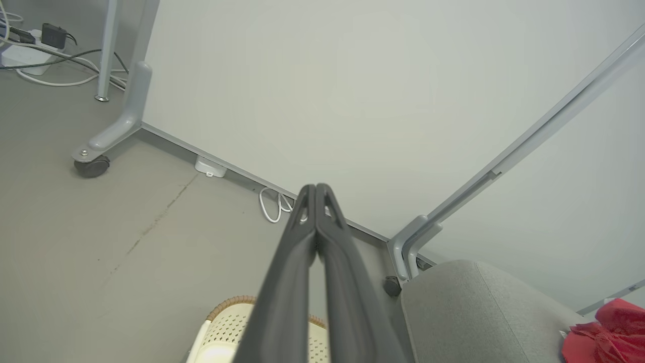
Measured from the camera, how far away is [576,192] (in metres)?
0.82

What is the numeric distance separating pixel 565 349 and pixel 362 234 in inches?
26.29

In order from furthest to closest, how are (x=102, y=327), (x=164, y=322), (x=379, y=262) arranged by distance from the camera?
(x=379, y=262) → (x=164, y=322) → (x=102, y=327)

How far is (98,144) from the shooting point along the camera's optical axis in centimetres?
56.0

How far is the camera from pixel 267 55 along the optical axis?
0.59 metres

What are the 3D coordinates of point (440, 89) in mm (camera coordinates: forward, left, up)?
(641, -306, 220)

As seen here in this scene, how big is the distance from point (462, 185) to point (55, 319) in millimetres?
1026

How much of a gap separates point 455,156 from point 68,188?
100.7 cm

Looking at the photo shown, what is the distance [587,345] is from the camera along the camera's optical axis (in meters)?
0.41

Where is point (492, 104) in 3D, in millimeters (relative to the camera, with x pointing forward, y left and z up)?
(661, -461, 190)

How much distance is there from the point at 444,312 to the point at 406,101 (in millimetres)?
527

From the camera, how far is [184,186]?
705 millimetres

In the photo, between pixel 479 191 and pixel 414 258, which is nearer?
pixel 479 191

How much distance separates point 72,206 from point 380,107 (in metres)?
0.76

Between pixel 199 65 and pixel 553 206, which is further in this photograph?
pixel 553 206

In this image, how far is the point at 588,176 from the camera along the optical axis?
2.574 ft

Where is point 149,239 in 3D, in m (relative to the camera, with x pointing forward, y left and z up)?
(0.549, 0.393, -0.150)

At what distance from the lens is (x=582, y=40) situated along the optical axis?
56.2 cm

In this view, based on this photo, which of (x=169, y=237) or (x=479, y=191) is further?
(x=479, y=191)

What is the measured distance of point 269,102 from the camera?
65.8 centimetres

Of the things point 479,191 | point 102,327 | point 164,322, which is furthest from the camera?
point 479,191

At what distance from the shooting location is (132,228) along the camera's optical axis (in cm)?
54.6

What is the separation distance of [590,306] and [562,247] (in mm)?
661
